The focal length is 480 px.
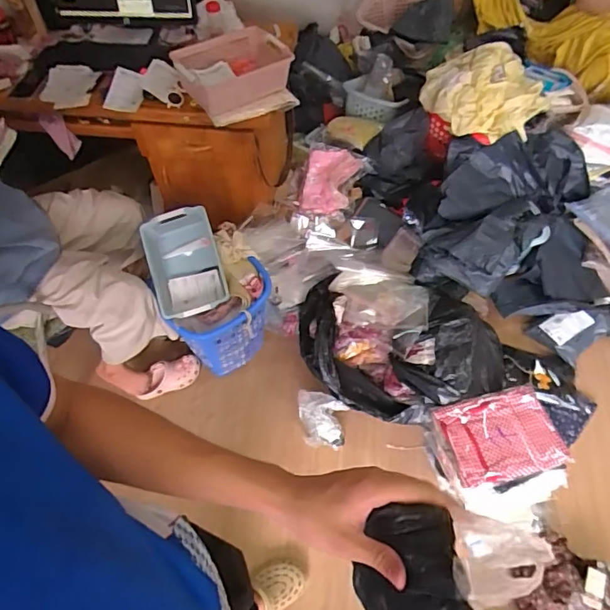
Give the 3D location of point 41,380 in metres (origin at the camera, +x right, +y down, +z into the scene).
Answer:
(-0.213, 0.061, 0.389)

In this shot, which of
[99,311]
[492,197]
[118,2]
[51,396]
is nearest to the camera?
[51,396]

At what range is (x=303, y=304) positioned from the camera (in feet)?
5.534

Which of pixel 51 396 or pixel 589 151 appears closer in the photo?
pixel 51 396

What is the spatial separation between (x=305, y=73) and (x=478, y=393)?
152.3cm

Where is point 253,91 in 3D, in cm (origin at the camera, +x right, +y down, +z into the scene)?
(-14.3, -59.8, 135.3)

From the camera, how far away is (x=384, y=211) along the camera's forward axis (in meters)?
1.859

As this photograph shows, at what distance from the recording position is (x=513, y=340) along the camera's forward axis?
5.803 ft

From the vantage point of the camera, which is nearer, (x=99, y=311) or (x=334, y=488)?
(x=334, y=488)

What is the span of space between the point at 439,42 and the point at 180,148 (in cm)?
152.7

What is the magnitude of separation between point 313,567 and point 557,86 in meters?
2.045

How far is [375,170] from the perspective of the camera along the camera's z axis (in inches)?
75.93

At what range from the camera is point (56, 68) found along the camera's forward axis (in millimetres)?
1490

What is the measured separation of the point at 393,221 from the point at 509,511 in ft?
3.420

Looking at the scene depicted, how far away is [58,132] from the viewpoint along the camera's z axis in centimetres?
154.9

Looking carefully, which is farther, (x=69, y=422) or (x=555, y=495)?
(x=555, y=495)

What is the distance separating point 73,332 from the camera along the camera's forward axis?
132.1 cm

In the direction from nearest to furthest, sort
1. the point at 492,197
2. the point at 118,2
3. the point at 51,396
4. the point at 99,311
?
the point at 51,396 < the point at 99,311 < the point at 118,2 < the point at 492,197

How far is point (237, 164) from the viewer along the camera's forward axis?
5.253ft

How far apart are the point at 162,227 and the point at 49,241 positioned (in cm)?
30.7

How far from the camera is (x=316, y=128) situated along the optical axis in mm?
2123

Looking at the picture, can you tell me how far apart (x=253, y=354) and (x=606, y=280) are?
1373 millimetres

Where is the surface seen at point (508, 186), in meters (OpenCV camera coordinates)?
(0.736, -0.427, 1.746)
